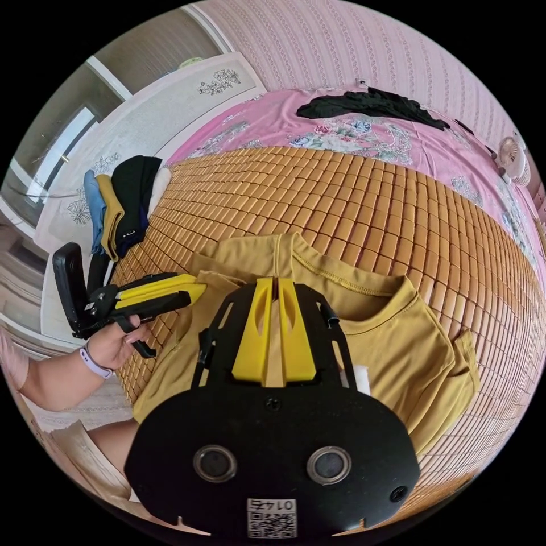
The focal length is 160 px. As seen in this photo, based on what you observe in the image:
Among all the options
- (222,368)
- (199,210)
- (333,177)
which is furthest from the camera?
(199,210)

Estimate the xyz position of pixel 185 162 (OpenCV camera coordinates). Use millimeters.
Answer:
(-397, -527, 550)

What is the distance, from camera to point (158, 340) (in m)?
0.269

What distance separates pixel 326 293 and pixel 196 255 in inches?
9.64

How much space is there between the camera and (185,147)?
65.4 cm

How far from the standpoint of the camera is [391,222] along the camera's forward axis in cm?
19.6

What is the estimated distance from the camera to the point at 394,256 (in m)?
0.182

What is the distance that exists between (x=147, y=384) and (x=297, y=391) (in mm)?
353

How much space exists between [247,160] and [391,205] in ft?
1.232

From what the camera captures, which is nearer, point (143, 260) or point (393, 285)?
point (393, 285)

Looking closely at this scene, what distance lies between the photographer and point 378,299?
0.174 meters

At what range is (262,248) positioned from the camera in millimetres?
245

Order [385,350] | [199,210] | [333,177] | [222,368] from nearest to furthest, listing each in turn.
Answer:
[222,368] < [385,350] < [333,177] < [199,210]

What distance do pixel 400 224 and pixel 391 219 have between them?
1.7cm

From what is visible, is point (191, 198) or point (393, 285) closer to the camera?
point (393, 285)

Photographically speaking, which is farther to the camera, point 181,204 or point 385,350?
point 181,204

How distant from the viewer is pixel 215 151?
18.87 inches

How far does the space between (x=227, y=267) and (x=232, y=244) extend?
43 millimetres

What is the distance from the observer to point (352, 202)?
0.755 ft

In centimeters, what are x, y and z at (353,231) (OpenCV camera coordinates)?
(12.1, -6.9, 21.5)

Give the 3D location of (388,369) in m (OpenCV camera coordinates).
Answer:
(0.134, 0.106, 0.138)

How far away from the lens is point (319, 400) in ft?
0.144

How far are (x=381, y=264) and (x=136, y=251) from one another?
0.664 meters
